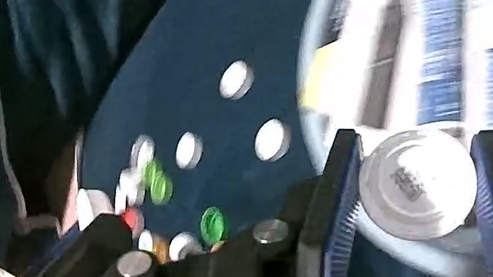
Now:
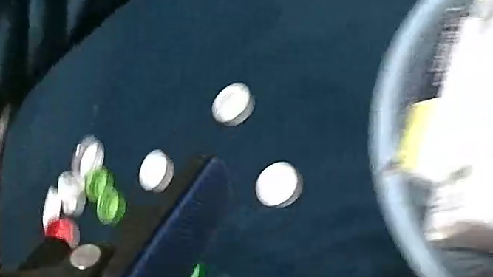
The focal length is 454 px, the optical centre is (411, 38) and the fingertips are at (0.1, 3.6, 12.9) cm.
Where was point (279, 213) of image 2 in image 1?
[277, 164]
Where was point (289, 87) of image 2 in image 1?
[277, 54]
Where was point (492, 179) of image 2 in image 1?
[354, 104]
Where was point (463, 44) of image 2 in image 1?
out of view
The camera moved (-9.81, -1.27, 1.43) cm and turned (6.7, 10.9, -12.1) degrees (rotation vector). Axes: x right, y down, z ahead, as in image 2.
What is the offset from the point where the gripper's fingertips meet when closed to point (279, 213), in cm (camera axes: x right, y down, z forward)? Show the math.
Same point in image 1: (277, 164)
Lens distortion: large, but it mostly cancels out here
Without the rotation = (277, 164) rotated by (-6.7, -10.9, 12.1) degrees = (136, 192)
Parallax in x = 136 - 279 = -143 px
Pixels from centre = 136 - 411 = -275 px
Depth = (focal length * move right - pixels from centre * move ahead) / parallax = (454 * (-9.81) - (-275) * 1.43) / (-143) = (-4453.74 - (-393.25)) / (-143) = -4060.49 / (-143) = 28.4 cm
Right of the camera ~ -9.0 cm
Down from the camera ~ 12.0 cm
From the fingertips = (right, down, depth) - fingertips = (-9.0, 12.0, 28.4) - (0.1, 3.6, 12.9) = (-9.1, 8.4, 15.5) cm
Is that point where the fingertips would close? no
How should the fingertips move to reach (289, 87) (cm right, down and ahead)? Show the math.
Same point in image 1: (277, 54)
Lens distortion: small
Without the rotation = (277, 54) rotated by (-6.7, -10.9, 12.1) degrees = (169, 70)
Parallax in x = 169 - 289 = -120 px
Pixels from centre = 169 - 411 = -242 px
Depth = (focal length * move right - pixels from centre * move ahead) / parallax = (454 * (-9.81) - (-242) * 1.43) / (-120) = (-4453.74 - (-346.06)) / (-120) = -4107.68 / (-120) = 34.2 cm
Right of the camera ~ -9.5 cm
Down from the camera ~ 3.8 cm
From the fingertips = (right, down, depth) - fingertips = (-9.5, 3.8, 34.2) - (0.1, 3.6, 12.9) = (-9.6, 0.2, 21.3) cm
Is that point where the fingertips would close? no
